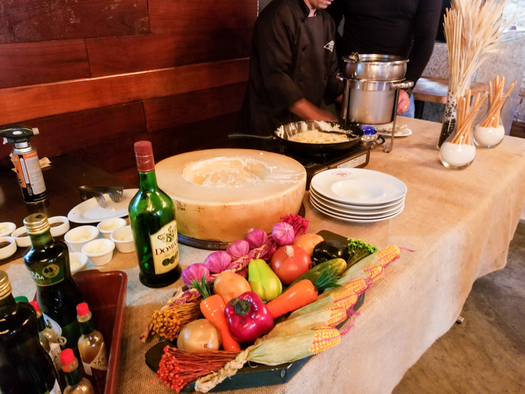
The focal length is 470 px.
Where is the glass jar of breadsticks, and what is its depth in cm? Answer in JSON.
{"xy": [462, 134], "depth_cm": 151.9}
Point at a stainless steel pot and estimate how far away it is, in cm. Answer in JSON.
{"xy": [371, 100], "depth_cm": 161.4}
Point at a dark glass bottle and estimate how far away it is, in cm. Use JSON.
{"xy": [153, 225], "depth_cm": 97.6}
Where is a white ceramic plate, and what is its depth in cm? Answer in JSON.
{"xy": [358, 186], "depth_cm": 132.4}
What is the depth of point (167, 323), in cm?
87.8
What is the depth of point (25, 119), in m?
1.718
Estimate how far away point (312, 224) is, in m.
1.268
